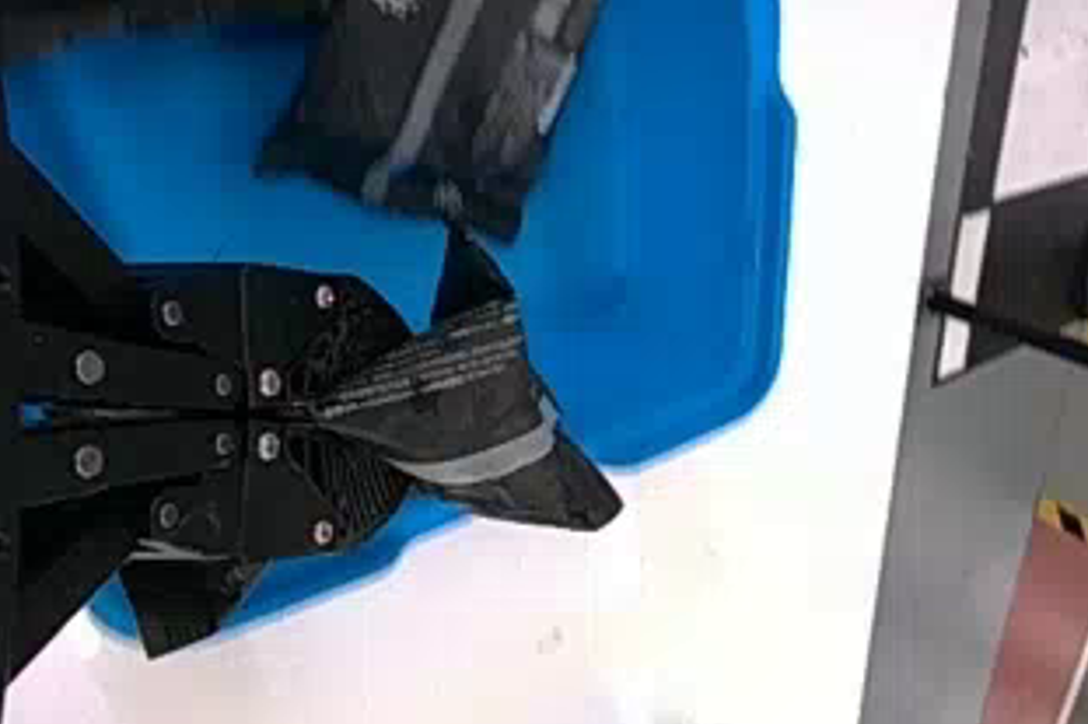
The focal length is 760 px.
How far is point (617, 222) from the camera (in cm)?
31.7
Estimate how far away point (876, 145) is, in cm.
38.8
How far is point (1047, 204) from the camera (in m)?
1.88
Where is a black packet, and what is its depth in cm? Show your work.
Position in the image: (421, 124)
Edge pixels: (317, 53), (553, 121)
Apparent span = √((553 − 317)² + (121 − 53)²) = 246 px
True span ≈ 7.4 cm
Distance from the camera = focal length × true span / apparent span = 760 × 7.4 / 246 = 22.9 cm
